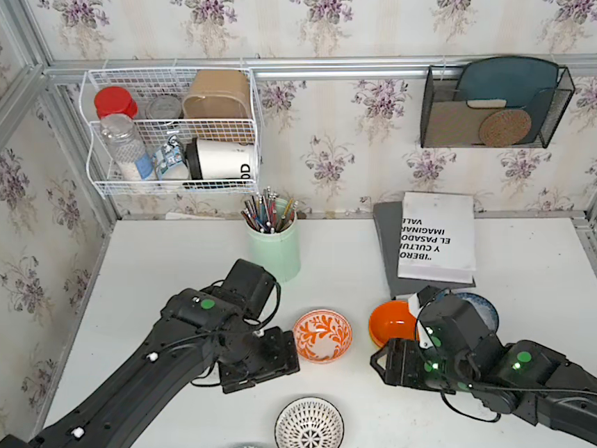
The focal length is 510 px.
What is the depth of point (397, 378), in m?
0.692
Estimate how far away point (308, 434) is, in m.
0.875
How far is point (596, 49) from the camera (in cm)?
97.1
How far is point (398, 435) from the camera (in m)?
0.891
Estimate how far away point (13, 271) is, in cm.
91.0
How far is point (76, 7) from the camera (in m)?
0.897
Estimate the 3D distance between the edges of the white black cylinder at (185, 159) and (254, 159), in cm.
12.3
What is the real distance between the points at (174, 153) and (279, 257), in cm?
28.7
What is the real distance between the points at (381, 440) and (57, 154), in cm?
87.7
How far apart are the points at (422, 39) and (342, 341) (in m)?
0.591
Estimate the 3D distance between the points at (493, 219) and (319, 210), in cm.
42.7
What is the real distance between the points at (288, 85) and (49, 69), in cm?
44.4
